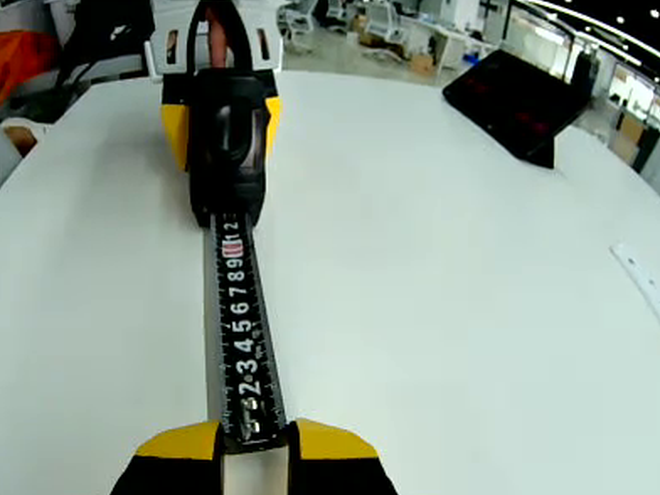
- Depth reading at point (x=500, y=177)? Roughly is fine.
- 0.34 m
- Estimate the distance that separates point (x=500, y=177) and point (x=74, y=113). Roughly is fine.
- 0.50 m
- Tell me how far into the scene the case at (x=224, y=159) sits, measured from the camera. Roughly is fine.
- 0.18 m
